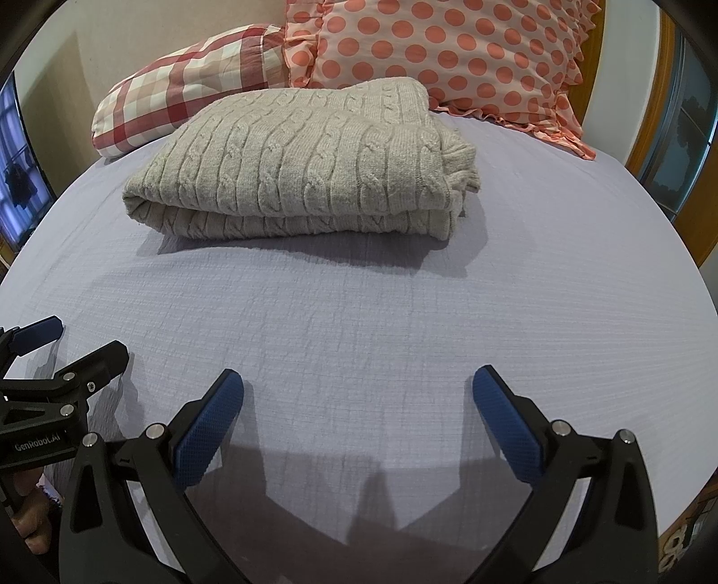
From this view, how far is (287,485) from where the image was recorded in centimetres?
8.5

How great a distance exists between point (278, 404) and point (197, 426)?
0.04 metres

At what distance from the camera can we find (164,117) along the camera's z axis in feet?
0.95

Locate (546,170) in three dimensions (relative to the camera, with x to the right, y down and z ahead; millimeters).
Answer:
(209, -136, 234)

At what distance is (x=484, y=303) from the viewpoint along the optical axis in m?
0.13

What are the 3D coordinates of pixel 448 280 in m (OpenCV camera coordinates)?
(0.046, -0.006, 0.139)

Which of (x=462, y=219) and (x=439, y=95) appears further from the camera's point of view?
(x=439, y=95)

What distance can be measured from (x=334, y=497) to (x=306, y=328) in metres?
0.08

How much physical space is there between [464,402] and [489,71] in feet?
1.35

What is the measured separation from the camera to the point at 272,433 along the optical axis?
9.7cm

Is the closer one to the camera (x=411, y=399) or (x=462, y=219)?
(x=411, y=399)

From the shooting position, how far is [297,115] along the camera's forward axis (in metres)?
0.13

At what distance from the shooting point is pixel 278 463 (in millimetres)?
90

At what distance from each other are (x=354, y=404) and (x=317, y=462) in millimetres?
28

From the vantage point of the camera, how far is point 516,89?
27.2 centimetres

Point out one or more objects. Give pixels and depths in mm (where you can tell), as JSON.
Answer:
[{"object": "sweater", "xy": [305, 166], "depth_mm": 119}, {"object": "polka-dot pillow", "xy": [448, 50]}]

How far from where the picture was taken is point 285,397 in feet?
0.35

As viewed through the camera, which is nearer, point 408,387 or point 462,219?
point 408,387
